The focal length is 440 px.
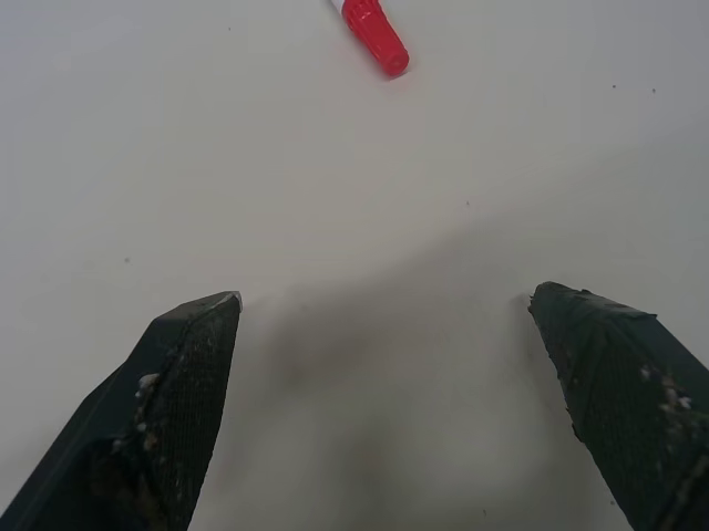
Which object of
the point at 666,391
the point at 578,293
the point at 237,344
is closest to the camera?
the point at 666,391

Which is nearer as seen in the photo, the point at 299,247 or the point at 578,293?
the point at 578,293

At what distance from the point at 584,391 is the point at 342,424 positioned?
54mm

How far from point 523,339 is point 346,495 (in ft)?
0.185

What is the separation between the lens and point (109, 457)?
0.181 feet

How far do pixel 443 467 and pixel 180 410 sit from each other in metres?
0.062

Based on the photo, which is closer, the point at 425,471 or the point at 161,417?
the point at 161,417

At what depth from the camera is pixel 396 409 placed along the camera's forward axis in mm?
106

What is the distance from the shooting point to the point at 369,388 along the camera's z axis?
0.354 ft

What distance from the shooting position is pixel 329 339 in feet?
0.372

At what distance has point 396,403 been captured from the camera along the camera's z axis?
0.106 m

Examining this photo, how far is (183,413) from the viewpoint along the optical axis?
6.9 cm

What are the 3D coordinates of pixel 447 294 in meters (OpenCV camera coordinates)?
(0.024, 0.007, 0.115)

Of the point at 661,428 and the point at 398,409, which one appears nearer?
the point at 661,428

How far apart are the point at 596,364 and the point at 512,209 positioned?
56mm

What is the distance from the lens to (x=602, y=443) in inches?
2.94

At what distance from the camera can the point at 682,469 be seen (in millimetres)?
58

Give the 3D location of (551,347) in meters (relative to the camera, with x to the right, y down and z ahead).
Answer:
(0.042, 0.017, 0.092)

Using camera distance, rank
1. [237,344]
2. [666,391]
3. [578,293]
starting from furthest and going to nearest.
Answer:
1. [237,344]
2. [578,293]
3. [666,391]

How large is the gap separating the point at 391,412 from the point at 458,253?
0.148 ft

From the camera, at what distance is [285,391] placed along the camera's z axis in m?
0.109

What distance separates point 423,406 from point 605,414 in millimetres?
42

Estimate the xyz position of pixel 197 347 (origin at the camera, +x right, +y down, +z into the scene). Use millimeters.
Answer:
(-27, 14, 75)
